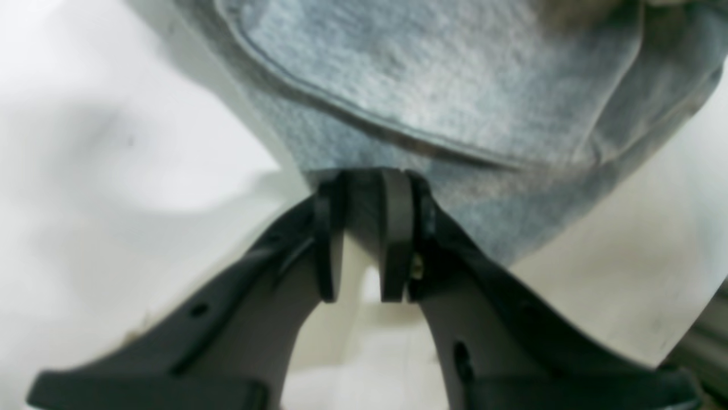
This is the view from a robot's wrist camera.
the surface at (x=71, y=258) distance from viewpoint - 0.110 m
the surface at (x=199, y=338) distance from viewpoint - 0.053 m
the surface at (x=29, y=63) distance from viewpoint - 0.096 m
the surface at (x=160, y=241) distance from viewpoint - 0.111 m
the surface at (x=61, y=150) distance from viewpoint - 0.102 m
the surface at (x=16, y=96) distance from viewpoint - 0.098 m
